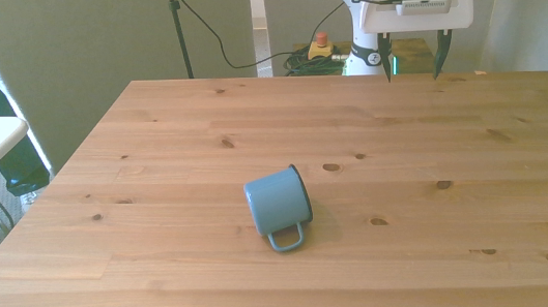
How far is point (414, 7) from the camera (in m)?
0.70
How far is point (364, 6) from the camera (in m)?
0.69
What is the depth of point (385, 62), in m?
0.75
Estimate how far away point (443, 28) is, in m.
0.71
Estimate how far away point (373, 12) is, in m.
0.70
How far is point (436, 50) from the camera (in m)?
0.74
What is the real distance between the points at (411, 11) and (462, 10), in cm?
8.6
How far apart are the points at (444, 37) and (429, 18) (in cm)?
5.1
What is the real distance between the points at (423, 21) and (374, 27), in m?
0.08
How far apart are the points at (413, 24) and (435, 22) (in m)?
0.04
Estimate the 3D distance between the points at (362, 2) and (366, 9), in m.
0.01
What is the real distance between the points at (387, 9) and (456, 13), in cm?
11.7
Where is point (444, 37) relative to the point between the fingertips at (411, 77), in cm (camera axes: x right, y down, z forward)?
4.8, -6.7, -4.6
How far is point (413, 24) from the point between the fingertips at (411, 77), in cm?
10.9
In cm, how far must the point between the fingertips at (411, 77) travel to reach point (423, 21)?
11.3
